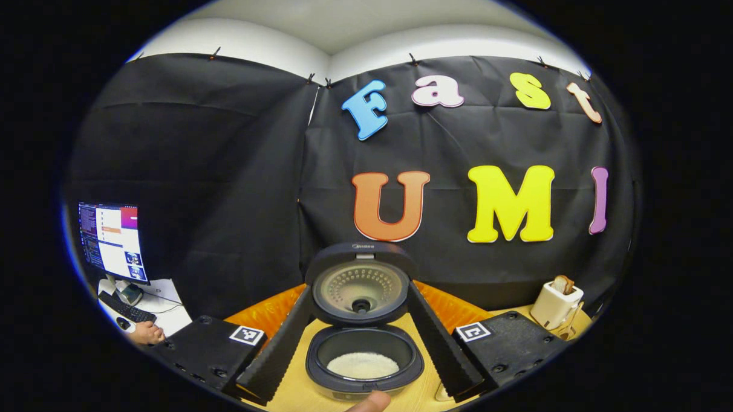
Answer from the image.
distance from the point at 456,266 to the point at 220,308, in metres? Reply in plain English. Looks like 1.036 m.
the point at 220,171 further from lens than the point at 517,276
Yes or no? Yes.
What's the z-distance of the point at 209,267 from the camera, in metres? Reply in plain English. The camera is 0.584 m from the point at 209,267.
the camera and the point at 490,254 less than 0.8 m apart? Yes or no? Yes.
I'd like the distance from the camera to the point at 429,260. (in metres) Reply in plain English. Estimated at 0.609 m.
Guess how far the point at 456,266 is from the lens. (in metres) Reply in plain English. I'd say 0.567 m.
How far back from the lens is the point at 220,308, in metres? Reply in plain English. That's 0.574 m.
